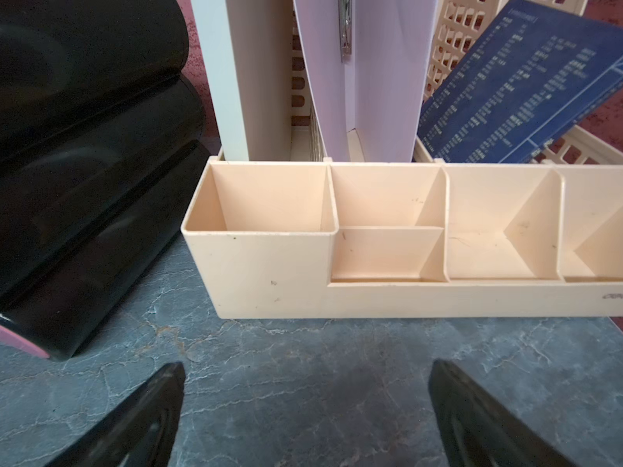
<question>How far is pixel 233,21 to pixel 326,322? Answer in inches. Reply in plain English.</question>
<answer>Around 7.5 inches, point to point.</answer>
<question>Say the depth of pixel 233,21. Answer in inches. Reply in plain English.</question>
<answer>It's 5.2 inches away.</answer>
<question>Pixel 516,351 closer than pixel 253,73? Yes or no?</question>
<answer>no</answer>
